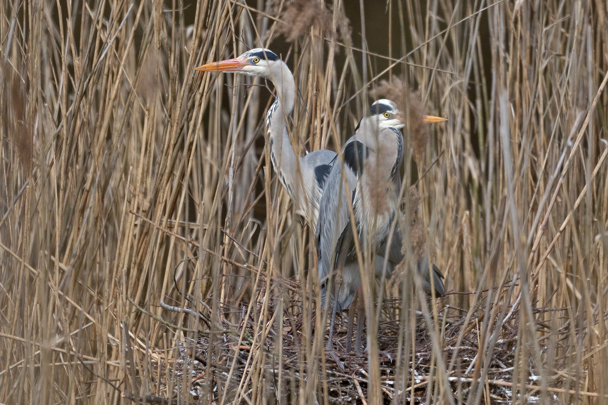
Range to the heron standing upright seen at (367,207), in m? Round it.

~2.3 m

